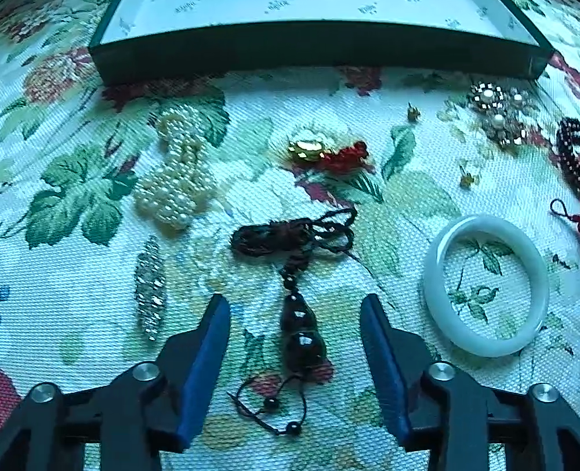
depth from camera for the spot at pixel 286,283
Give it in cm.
approximately 14.9 centimetres
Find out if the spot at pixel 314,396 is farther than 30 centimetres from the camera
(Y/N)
N
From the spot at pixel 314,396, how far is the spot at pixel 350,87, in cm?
approximately 17.1 centimetres
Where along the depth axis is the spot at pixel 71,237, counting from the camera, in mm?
approximately 156 millimetres
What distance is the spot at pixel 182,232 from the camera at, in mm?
approximately 159 millimetres
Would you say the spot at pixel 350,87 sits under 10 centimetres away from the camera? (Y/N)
N
